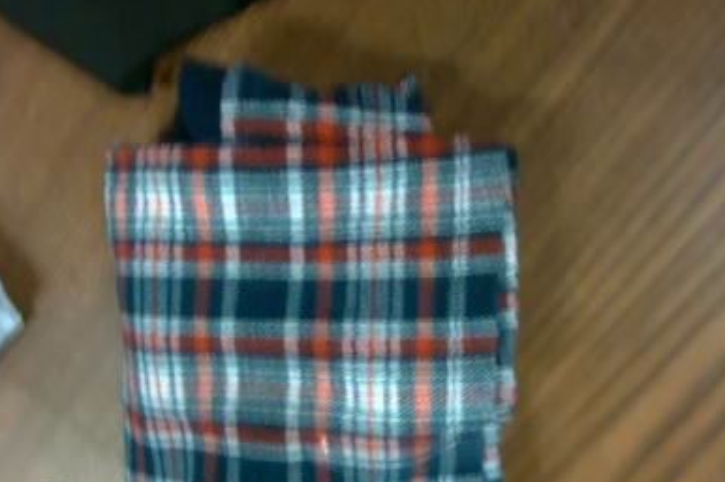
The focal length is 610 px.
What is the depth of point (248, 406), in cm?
24.4
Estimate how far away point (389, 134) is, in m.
0.227
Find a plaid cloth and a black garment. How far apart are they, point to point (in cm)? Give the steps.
Plaid cloth: at (312, 231), depth ≈ 23.3 cm
Black garment: at (111, 12), depth ≈ 25.2 cm
Offset across the image ≈ 12.8 cm
Depth offset = 25.2 − 23.3 = 1.9 cm
Total distance = √(offset across the image² + depth offset²) = √(12.8² + 1.9²) = 12.9 cm
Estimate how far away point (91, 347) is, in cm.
30.6
